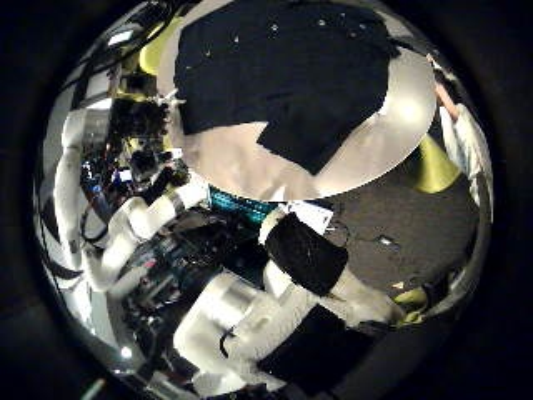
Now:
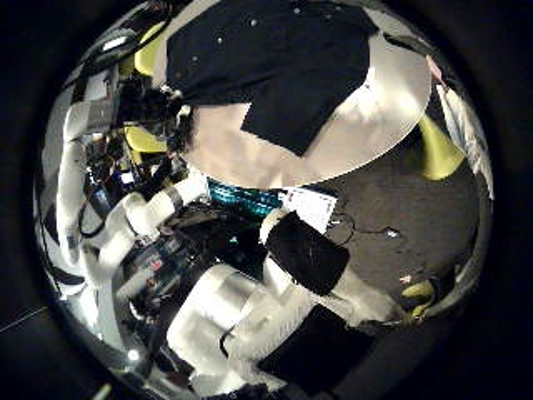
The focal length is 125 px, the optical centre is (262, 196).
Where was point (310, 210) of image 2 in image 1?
[308, 220]
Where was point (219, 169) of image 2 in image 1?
[222, 178]
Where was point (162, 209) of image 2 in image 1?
[163, 212]
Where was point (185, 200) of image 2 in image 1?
[186, 205]
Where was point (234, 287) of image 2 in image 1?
[238, 293]
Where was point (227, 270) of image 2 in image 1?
[231, 279]
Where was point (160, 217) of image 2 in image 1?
[161, 220]
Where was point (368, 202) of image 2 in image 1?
[364, 211]
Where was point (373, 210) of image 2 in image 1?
[368, 219]
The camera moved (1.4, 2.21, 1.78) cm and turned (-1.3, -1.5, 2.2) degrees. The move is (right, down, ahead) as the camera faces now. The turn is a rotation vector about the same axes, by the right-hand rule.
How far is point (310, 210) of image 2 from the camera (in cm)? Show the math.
Same point in image 1: (308, 220)
Lens distortion: small
Corrected for the turn = (308, 220) rotated by (1.3, 1.5, -2.2) degrees = (312, 215)
Shift in y = 215 - 210 = 5 px, too small to triangulate
Estimated depth ≈ 33.1 cm
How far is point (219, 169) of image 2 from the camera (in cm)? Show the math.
Same point in image 1: (222, 178)
Lens distortion: small
Corrected for the turn = (222, 178) rotated by (1.3, 1.5, -2.2) degrees = (225, 177)
Shift in y = 177 - 169 = 8 px, too small to triangulate
Estimated depth ≈ 35.2 cm
